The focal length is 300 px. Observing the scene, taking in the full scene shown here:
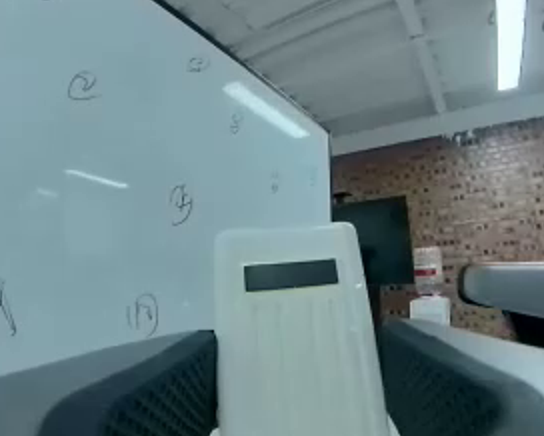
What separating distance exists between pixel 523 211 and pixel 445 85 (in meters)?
1.425

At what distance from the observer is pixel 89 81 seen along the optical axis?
433 millimetres

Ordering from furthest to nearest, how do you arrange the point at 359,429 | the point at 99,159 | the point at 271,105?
1. the point at 271,105
2. the point at 99,159
3. the point at 359,429

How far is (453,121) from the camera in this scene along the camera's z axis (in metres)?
2.666

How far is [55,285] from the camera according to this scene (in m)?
0.382

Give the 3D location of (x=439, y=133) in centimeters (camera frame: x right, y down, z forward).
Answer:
(171.7, -85.5, 274.7)

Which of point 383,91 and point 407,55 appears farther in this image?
point 383,91

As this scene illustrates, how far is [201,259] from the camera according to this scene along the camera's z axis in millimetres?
609

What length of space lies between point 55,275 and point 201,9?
210.5 centimetres

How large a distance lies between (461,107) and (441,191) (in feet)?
3.041

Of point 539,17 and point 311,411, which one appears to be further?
point 539,17

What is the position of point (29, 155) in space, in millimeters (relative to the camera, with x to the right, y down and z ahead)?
(-343, -80, 361)

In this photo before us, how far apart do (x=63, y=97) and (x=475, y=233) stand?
3.009m

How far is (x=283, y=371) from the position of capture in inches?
3.32

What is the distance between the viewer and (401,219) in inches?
87.59

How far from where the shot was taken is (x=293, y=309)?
0.297 feet

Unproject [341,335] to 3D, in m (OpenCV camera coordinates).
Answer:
(0.020, 0.035, 0.087)

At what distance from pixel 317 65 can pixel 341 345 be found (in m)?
2.720

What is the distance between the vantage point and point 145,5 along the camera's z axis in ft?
1.677

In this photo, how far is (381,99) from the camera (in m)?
2.885

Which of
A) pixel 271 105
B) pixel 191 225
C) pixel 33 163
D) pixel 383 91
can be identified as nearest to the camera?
pixel 33 163

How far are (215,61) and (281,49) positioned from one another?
1851 millimetres

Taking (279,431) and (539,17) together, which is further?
(539,17)
